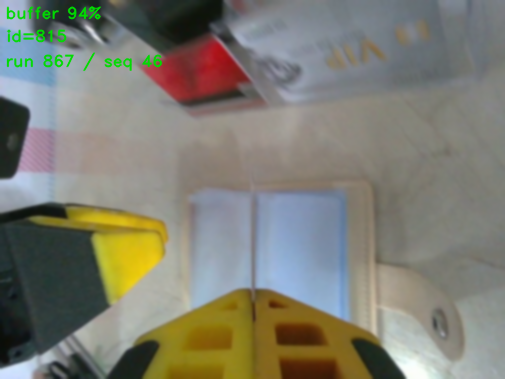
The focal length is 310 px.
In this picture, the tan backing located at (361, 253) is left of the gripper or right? Right
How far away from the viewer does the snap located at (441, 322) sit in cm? 13.4 centimeters
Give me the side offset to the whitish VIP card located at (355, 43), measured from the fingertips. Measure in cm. Right 4.2 centimeters
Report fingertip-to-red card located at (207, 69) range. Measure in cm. 14.8 centimeters
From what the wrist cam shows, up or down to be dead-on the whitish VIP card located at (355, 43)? Up
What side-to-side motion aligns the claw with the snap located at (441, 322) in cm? Right 8.2 centimeters
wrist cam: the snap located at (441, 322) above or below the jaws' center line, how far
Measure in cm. Down 3.8 centimeters
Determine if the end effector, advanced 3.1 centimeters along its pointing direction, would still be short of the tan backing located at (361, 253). Yes
